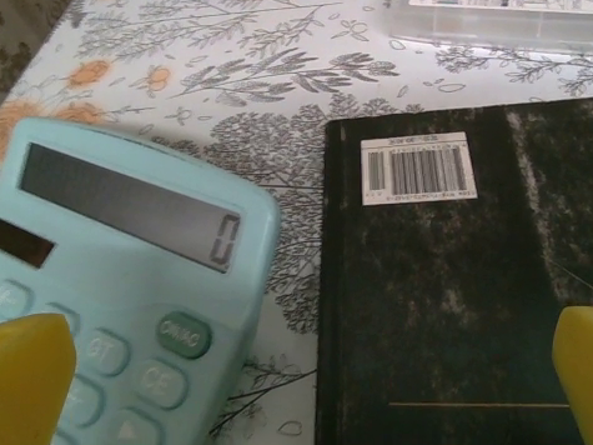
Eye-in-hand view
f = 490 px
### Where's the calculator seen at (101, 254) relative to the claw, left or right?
left

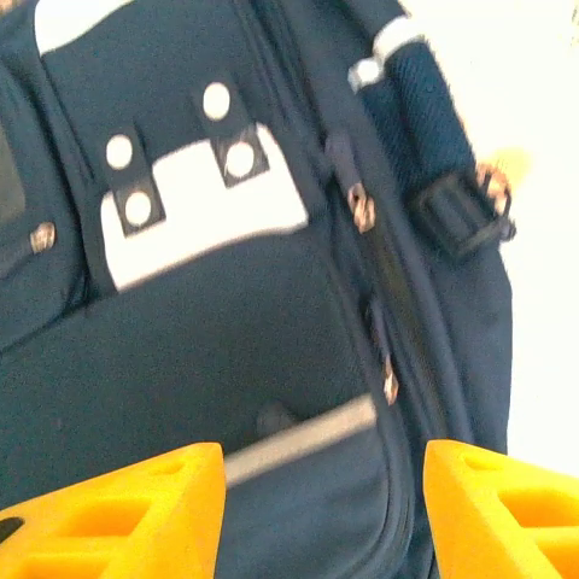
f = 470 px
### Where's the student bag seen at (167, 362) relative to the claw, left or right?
left

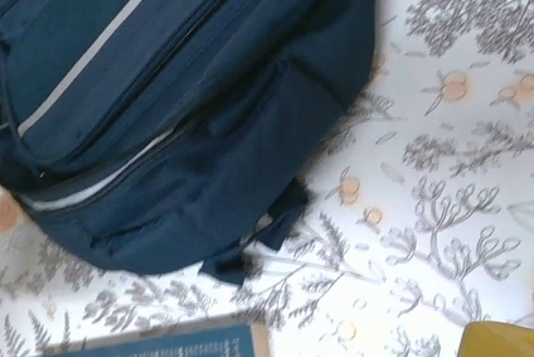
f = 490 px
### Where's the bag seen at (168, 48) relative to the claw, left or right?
left

